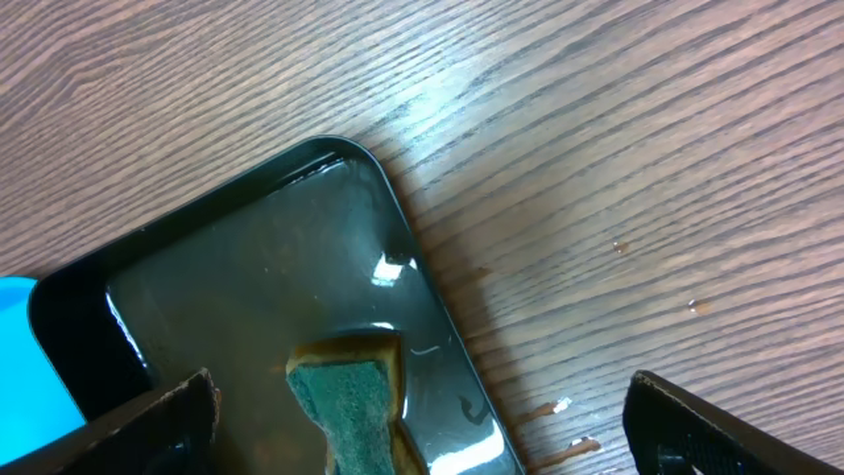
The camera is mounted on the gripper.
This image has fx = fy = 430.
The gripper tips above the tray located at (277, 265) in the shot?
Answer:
no
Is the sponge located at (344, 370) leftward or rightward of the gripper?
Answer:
left
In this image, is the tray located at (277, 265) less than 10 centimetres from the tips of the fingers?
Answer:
no
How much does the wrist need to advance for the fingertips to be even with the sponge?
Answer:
8.1 centimetres
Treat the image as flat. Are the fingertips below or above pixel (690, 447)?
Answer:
above
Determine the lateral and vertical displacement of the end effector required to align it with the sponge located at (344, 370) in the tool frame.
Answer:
left: 3.4 centimetres, down: 6.6 centimetres
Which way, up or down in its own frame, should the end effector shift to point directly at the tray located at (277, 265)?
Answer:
down
